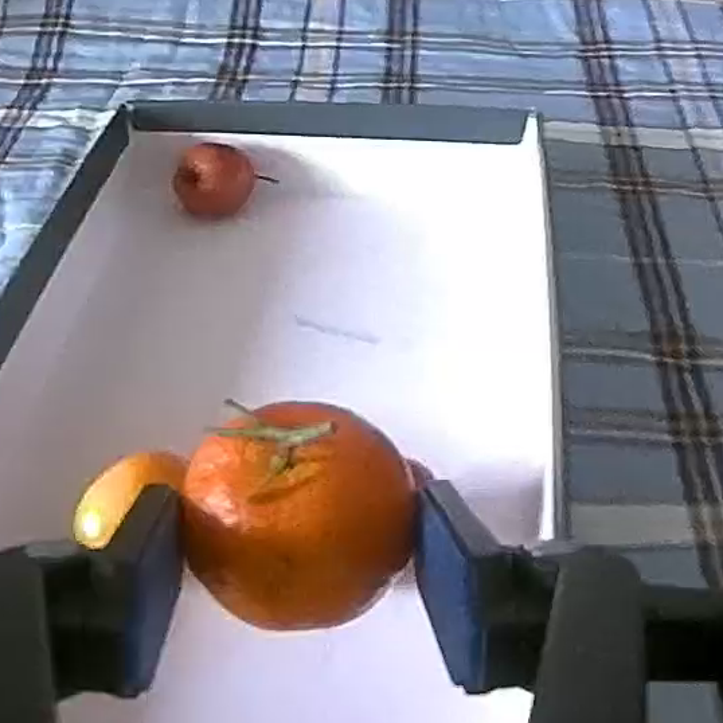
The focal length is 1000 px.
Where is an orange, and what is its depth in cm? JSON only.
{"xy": [297, 514], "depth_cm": 13.3}
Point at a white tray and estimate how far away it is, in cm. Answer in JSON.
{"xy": [344, 299], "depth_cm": 36.4}
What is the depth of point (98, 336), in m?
0.356
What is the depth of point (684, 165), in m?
0.422
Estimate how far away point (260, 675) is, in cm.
24.5
